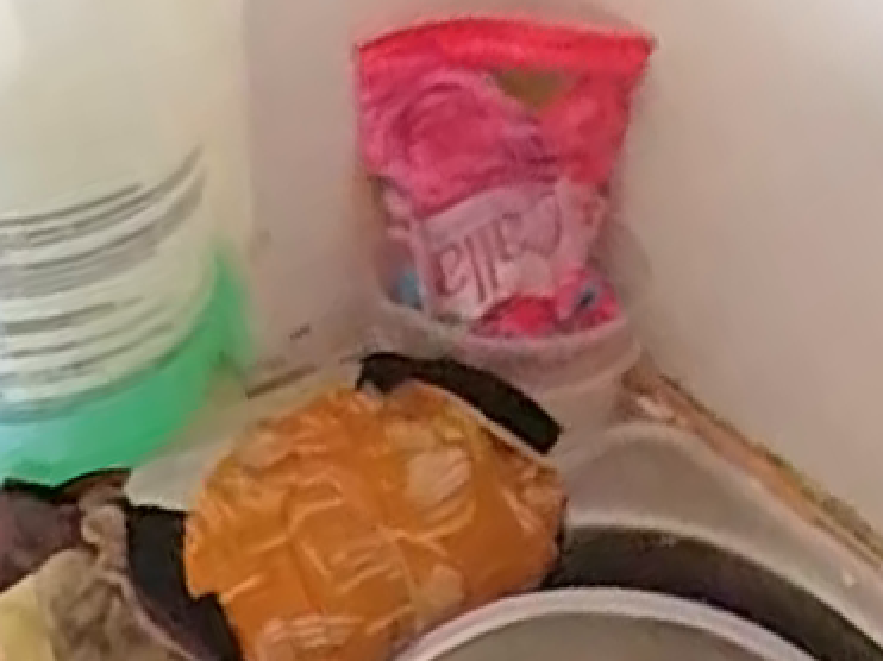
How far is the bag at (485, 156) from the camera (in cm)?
64.4
